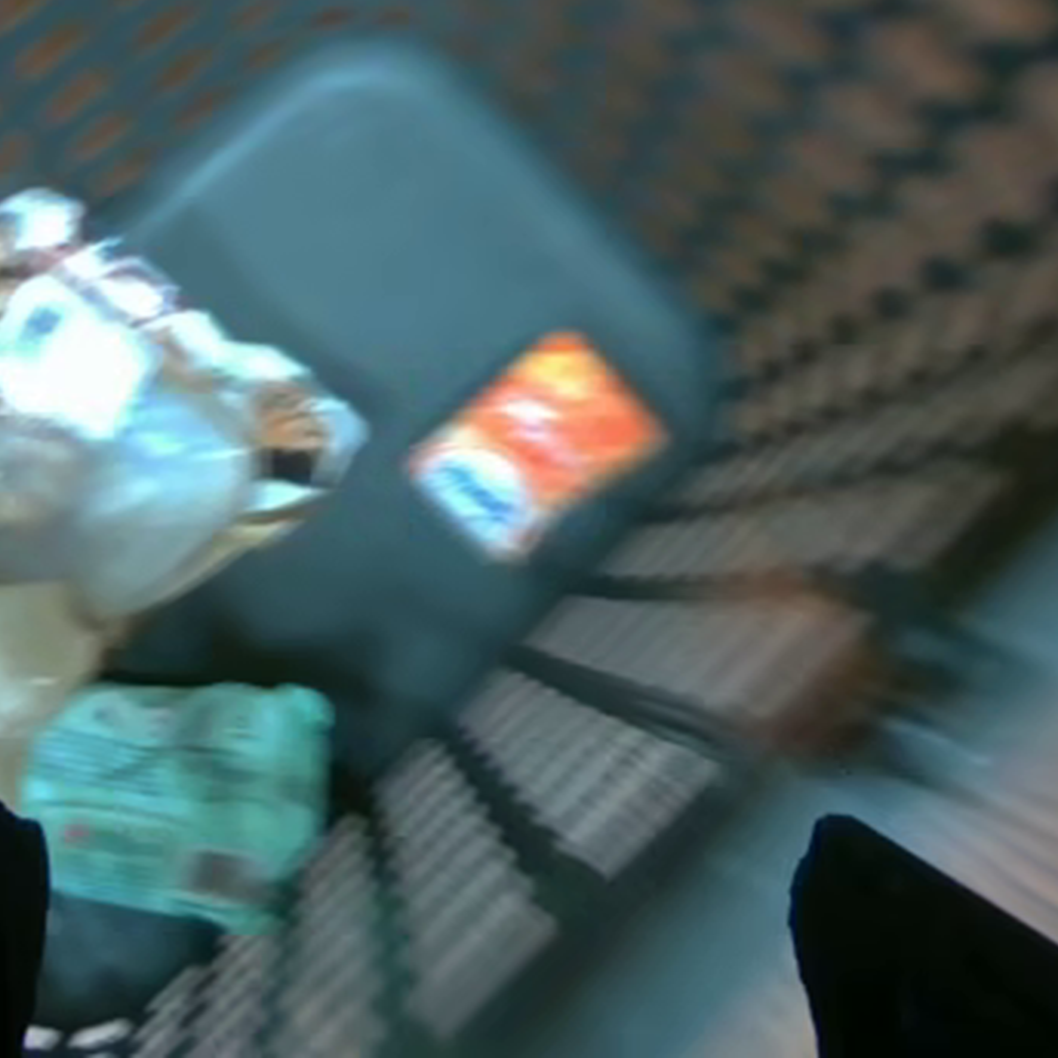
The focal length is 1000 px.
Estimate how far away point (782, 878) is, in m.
0.127
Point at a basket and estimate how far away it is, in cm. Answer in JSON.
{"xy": [905, 195], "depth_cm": 26.0}
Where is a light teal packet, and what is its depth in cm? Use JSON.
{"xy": [173, 785], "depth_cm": 32.6}
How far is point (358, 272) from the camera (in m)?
0.395
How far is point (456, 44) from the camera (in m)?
0.386
